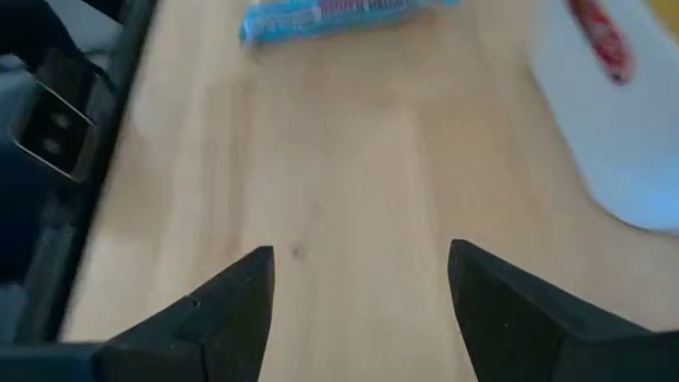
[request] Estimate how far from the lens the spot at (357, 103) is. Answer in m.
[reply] 0.224 metres.
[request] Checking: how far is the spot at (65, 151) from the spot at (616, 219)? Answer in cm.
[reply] 27.5 centimetres.
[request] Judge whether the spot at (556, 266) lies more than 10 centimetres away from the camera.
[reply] Yes.
